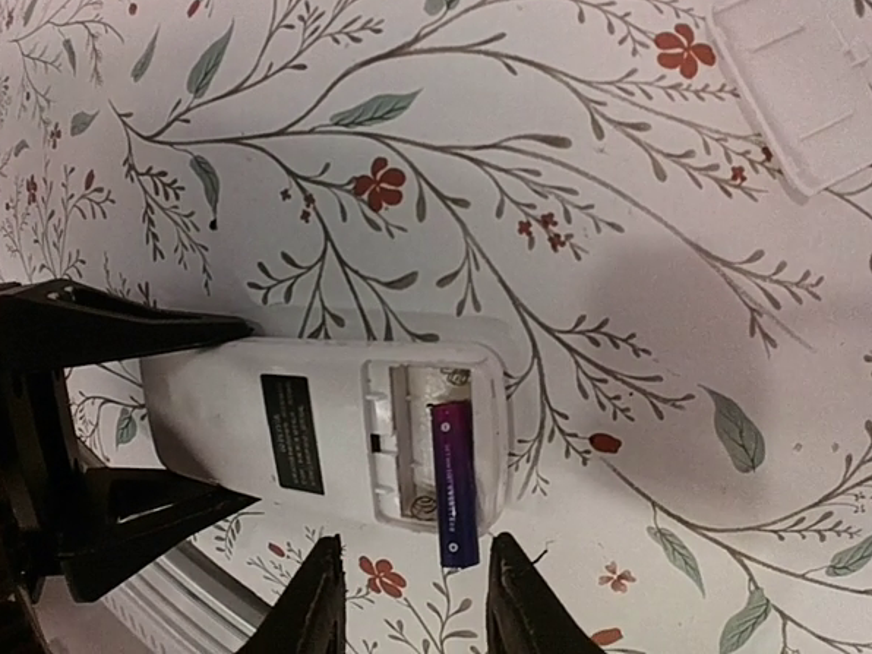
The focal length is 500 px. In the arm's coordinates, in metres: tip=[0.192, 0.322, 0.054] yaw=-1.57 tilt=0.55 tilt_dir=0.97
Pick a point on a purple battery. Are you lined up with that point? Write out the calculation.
Purple battery: pixel (452, 419)
Spot straight below the gripper: (462, 496)
Gap right in the picture: about -0.005 m
Gap up in the picture: about 0.019 m
Picture right, in the arm's axes = (cos(yaw), sin(yaw)) = (cos(-1.57), sin(-1.57)) = (0.001, -1.000)
Picture up, in the arm's axes = (-sin(yaw), cos(yaw)) = (1.000, 0.001)
Move = gap right * picture right + gap up * picture up = -0.005 * (0.001, -1.000) + 0.019 * (1.000, 0.001) = (0.019, 0.005) m
New position = tip + move = (0.192, 0.322) + (0.019, 0.005) = (0.211, 0.327) m
Distance to move = sqrt(0.019^2 + 0.005^2) = 0.01965 m
Lined up (within 0.02 m)? 0.01965 < 0.02, so yes
